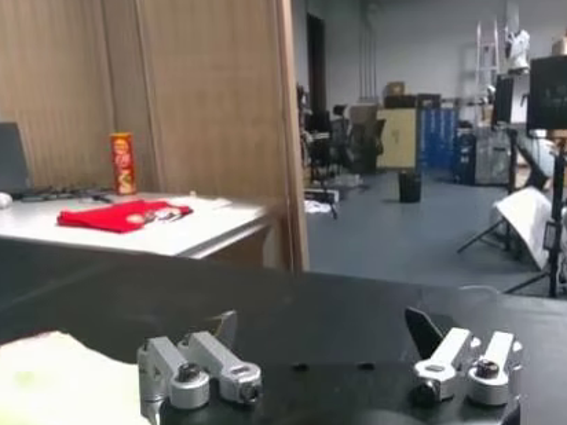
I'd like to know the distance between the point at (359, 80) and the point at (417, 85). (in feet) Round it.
3

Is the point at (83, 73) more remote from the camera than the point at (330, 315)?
Yes

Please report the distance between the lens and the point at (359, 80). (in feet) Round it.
24

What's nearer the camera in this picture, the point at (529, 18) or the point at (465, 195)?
point at (465, 195)

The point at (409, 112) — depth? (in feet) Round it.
23

